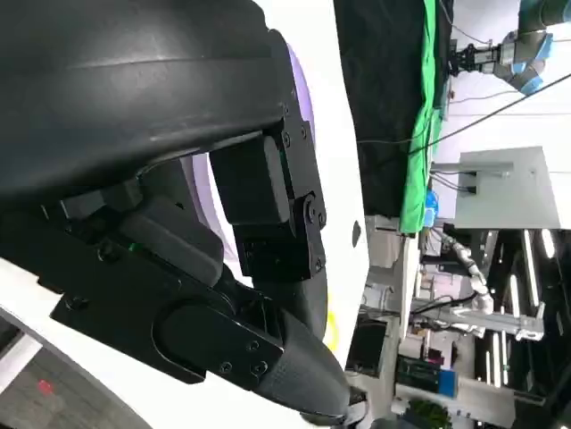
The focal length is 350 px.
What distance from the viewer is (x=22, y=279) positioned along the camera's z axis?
0.566 feet

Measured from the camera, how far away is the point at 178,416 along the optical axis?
260 mm

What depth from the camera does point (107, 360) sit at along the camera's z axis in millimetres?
207

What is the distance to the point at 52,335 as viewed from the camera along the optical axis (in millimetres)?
179

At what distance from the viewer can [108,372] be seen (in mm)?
207

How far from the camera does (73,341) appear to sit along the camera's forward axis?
0.621ft

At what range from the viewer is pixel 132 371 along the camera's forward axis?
22.4 centimetres

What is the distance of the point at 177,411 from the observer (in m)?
0.26
